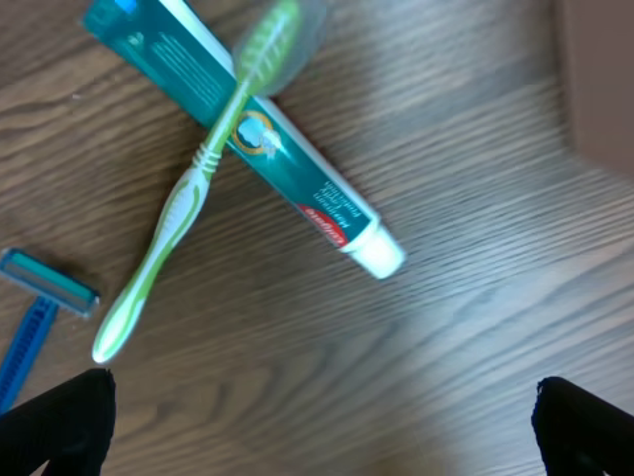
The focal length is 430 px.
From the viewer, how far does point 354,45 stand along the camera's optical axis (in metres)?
0.157

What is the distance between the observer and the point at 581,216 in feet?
0.588

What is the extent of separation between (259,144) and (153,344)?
121 millimetres

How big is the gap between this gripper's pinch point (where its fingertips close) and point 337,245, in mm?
80

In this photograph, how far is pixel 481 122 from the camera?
16.6 centimetres

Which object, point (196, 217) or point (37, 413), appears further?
point (196, 217)

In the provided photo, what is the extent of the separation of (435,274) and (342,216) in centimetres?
5.9

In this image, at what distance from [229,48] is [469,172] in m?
0.105

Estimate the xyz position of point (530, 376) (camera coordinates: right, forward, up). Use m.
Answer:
(0.109, 0.215, -0.070)

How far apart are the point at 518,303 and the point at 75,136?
206mm

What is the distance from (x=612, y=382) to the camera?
21.5 centimetres

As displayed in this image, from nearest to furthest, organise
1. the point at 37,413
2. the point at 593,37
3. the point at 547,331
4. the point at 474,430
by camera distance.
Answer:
1. the point at 37,413
2. the point at 593,37
3. the point at 547,331
4. the point at 474,430

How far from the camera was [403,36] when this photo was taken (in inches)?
6.10

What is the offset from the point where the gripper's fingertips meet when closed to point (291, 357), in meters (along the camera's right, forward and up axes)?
(-0.014, 0.120, -0.026)

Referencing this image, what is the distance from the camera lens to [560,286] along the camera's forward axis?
0.193 m

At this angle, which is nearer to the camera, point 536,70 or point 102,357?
point 536,70

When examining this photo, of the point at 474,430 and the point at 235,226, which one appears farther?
the point at 474,430

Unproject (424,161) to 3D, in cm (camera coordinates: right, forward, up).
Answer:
(4.4, 17.3, 3.1)

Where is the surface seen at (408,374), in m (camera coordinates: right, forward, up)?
(0.047, 0.217, -0.070)

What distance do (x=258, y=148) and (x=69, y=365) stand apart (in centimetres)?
15.9

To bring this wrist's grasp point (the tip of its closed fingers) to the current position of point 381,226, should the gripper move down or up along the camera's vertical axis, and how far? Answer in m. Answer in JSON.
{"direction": "up", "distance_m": 0.038}

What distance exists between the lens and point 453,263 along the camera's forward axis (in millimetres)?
191

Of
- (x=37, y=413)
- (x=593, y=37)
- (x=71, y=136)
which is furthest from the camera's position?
(x=71, y=136)

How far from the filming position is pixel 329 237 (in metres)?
0.168

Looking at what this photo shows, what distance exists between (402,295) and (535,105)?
0.097 metres

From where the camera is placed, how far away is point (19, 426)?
0.068m

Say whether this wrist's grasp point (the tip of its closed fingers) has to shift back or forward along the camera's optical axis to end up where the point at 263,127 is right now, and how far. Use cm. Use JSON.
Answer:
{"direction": "forward", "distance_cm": 5.8}
